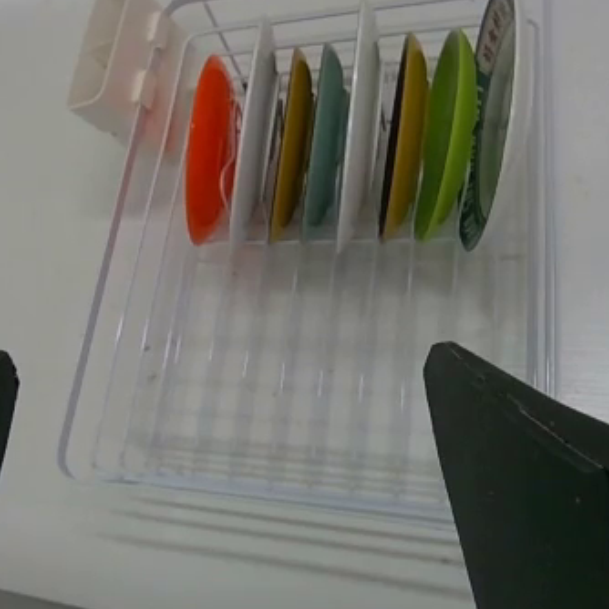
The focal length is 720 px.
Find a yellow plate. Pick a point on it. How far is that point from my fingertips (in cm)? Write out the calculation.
Where the fingertips would meet: at (218, 359), depth ≈ 14.9 cm
Yellow plate: at (299, 97), depth ≈ 48.9 cm
Forward = object depth - fingertip depth = 48.9 - 14.9 = 34.0 cm
Right of the fingertips ≈ 4.3 cm
Down from the fingertips ≈ -13.3 cm
Straight-line distance = √(forward² + right² + down²) = √(34.0² + 4.3² + (-13.3)²) = 36.8 cm
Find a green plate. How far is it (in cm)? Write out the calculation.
Position in the image: (449, 124)
Opposite edges: (437, 230), (460, 31)
Size in pixels = √((460 - 437)² + (230 - 31)²) = 200 px
Actual size ≈ 12.9 cm
Depth = focal length · actual size / size in pixels = 720 · 12.9 / 200 = 46.4 cm
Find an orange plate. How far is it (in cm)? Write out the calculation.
Position in the image: (214, 106)
Opposite edges: (205, 242), (214, 58)
Size in pixels = √((214 - 205)² + (242 - 58)²) = 184 px
Actual size ≈ 13.6 cm
Depth = focal length · actual size / size in pixels = 720 · 13.6 / 184 = 53.2 cm
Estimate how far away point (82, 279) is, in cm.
66.6
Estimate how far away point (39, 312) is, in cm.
66.9
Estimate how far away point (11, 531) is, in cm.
59.2
